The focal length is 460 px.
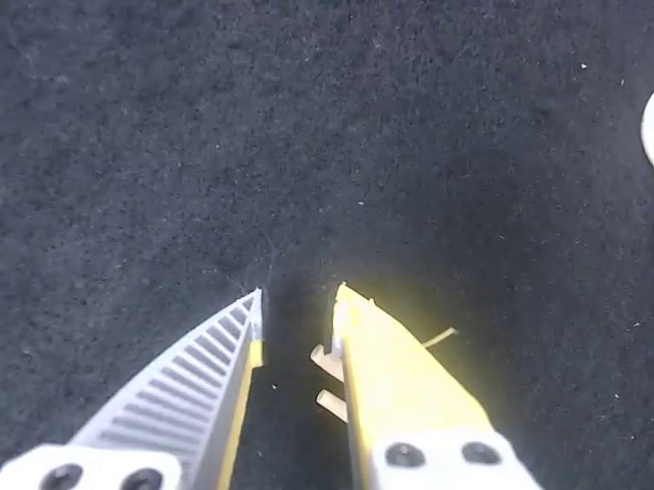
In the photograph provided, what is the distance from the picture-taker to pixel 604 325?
6.48 inches

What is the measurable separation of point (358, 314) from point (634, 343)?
11.7cm

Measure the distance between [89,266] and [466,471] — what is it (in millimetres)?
107

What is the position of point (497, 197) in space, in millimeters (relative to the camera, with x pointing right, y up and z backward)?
(60, 14, -155)

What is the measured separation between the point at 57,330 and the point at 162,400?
0.059m

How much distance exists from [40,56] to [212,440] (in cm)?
10.9

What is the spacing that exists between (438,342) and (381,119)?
7.4 cm

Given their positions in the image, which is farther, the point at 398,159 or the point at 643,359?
the point at 643,359

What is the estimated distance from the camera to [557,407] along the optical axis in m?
0.161

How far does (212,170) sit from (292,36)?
0.047 metres

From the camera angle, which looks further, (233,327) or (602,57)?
(602,57)

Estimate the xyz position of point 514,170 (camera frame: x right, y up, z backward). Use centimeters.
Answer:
(6.6, 2.3, -15.6)

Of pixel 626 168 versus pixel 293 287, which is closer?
pixel 293 287

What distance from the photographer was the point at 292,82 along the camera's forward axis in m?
0.138

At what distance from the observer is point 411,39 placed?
14.6cm

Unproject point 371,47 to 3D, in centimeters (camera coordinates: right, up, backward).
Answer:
(1.7, 5.9, -14.3)

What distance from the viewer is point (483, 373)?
0.155 meters

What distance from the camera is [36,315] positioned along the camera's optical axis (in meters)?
0.126

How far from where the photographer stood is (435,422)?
8.2cm

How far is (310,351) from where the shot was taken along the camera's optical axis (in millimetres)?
142

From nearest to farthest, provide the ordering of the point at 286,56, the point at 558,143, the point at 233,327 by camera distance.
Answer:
the point at 233,327, the point at 286,56, the point at 558,143

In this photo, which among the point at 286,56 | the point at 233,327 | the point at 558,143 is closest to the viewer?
the point at 233,327

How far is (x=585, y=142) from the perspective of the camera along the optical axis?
16.1 centimetres
